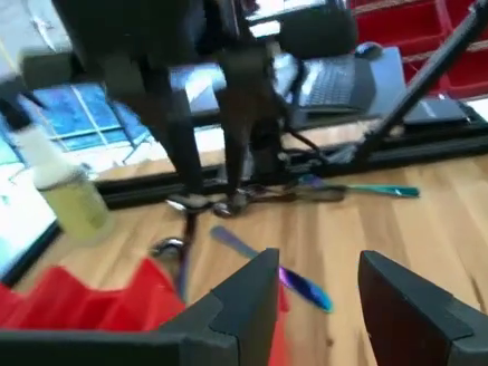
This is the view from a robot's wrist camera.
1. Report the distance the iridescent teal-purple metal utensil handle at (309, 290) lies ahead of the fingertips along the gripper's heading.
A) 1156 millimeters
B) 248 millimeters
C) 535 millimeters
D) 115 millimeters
B
